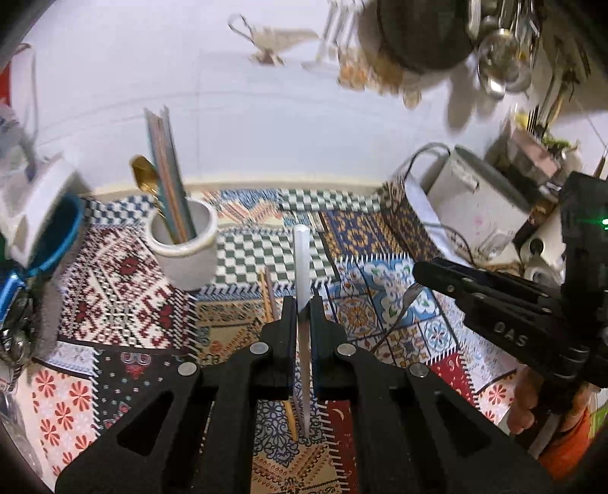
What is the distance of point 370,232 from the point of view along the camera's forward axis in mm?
454

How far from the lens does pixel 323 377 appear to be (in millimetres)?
70

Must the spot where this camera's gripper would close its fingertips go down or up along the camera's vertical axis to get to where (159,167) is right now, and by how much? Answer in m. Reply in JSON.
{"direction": "up", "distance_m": 0.130}

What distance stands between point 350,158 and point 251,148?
0.20 meters

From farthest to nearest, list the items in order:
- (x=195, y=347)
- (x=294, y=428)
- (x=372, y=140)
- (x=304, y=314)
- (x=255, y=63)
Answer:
(x=372, y=140) > (x=255, y=63) > (x=195, y=347) > (x=294, y=428) > (x=304, y=314)

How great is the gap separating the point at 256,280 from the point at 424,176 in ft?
1.62

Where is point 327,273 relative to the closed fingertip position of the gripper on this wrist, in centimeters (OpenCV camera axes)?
(3.6, 0.8, 22.8)

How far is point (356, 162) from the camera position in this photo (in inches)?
18.10

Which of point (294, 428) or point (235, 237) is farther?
point (235, 237)

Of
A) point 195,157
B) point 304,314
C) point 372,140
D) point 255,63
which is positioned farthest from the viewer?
point 372,140

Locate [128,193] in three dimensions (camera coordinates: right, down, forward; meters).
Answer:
(-0.326, -0.094, 0.334)

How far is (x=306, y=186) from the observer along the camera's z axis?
0.46 metres

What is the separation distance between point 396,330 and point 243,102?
422mm

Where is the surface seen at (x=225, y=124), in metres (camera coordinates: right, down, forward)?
(-0.127, -0.195, 0.326)

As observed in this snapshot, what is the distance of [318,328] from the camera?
0.318 feet

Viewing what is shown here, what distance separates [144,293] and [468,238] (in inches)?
23.29

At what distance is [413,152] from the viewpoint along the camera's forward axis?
472 millimetres

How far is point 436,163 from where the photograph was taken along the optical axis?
51.1 centimetres

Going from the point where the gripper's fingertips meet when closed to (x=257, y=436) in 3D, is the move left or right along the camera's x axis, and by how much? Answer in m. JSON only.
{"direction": "left", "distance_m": 0.051}

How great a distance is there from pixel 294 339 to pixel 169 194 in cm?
25.1

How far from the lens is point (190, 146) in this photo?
33.4 cm

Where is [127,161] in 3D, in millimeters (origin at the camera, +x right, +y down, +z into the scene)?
(-312, -147, 303)

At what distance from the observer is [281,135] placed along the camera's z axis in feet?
1.22

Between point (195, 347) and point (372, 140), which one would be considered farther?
point (372, 140)

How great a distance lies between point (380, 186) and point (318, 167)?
0.16m

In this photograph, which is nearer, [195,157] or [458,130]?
[195,157]

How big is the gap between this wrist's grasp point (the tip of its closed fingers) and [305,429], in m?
0.18
